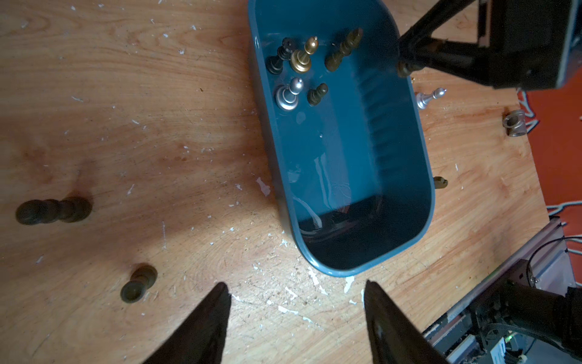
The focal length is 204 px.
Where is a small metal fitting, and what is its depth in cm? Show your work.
Position in the image: (513, 123)
Edge pixels: (513, 111), (516, 136)
Size in pixels = sqrt((516 - 513)^2 + (136 - 111)^2) = 25 px
Actual size: about 5.1 cm
Depth = focal length * actual size / size in pixels = 204 * 5.1 / 25 = 41.6 cm
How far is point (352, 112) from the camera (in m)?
0.26
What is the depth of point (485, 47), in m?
0.13
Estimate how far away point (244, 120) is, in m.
0.21
